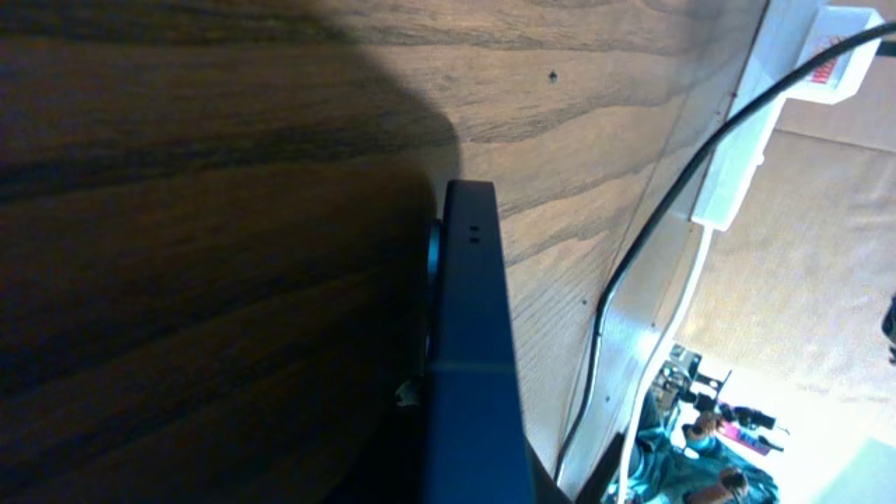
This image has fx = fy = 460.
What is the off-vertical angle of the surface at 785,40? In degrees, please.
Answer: 13 degrees
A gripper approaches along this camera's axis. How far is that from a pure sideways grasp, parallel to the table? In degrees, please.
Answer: 31 degrees
